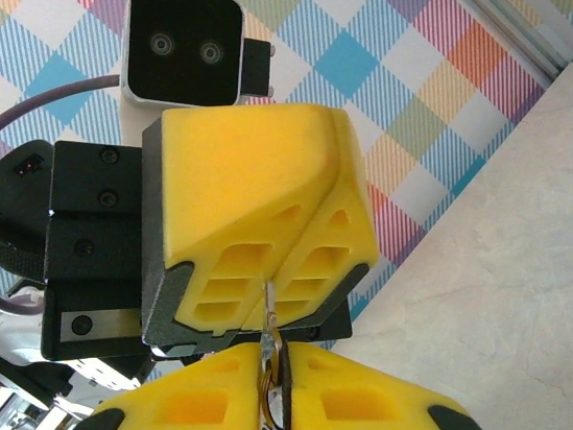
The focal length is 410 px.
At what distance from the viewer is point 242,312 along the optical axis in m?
0.104

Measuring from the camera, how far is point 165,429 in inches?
2.35

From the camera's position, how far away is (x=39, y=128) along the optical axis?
66.5 cm

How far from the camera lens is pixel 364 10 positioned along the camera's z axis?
0.727 meters

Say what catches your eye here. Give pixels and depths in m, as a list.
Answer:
- key [269, 317]: 0.092 m

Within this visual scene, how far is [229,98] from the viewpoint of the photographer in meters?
0.158

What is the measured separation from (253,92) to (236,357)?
11.2 cm

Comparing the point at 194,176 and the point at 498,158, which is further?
the point at 498,158

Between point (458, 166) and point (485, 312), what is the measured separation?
367 millimetres

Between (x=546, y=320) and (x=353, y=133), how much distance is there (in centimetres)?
45.3

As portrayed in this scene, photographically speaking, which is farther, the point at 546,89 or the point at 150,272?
the point at 546,89

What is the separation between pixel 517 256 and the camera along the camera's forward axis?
0.525 m

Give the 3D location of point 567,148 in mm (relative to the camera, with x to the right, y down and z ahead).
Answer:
(389, -92, 583)

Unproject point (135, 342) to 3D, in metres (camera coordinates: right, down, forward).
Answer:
(-0.049, 0.042, 0.131)

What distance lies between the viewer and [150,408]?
65mm

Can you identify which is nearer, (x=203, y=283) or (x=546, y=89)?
(x=203, y=283)

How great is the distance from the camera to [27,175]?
0.616 feet

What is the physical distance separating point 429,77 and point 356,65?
5.53 inches
